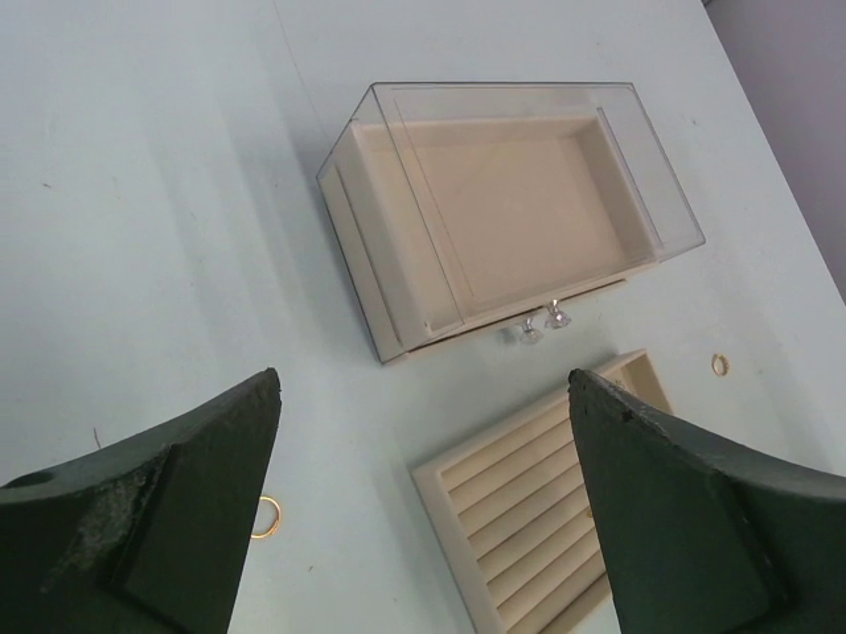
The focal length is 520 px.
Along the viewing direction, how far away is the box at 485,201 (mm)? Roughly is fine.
364
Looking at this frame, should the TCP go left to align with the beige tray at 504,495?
No.
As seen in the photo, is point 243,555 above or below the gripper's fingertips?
Below.
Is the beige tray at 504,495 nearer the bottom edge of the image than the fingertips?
Yes.
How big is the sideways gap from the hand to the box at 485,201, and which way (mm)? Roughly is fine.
right by 44
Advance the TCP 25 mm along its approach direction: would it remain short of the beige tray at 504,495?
Yes.
